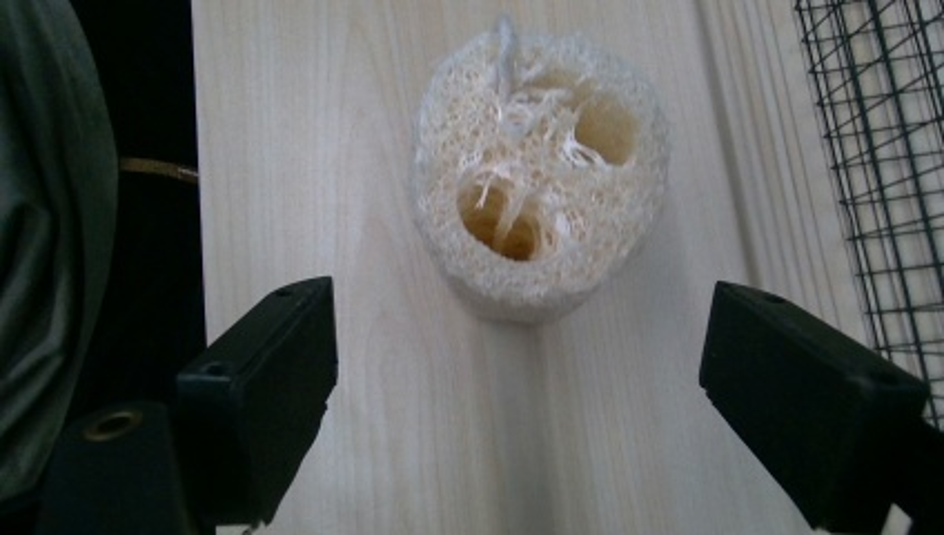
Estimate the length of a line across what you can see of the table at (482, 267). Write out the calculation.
Real size: about 24.5 cm
Opposite edges: (205, 267), (853, 267)
Size in pixels = 853 - 205 = 648 px
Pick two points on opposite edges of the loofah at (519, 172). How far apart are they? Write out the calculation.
Real size: about 5.7 cm
Opposite edges: (414, 146), (658, 207)
Size in pixels = sqrt((658 - 414)^2 + (207 - 146)^2) = 252 px
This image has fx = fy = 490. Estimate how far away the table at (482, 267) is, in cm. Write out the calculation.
Distance = focal length * real size / size in pixels = 490 * 24.5 / 648 = 18.5 cm
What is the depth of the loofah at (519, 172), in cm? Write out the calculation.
Distance = focal length * real size / size in pixels = 490 * 5.7 / 252 = 11.1 cm
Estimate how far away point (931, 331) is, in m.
0.17
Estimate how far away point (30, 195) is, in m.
0.24
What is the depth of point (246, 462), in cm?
6.5
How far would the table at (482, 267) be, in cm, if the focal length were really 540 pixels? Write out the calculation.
Distance = focal length * real size / size in pixels = 540 * 24.5 / 648 = 20.4 cm
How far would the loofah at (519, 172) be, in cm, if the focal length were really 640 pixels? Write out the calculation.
Distance = focal length * real size / size in pixels = 640 * 5.7 / 252 = 14.5 cm
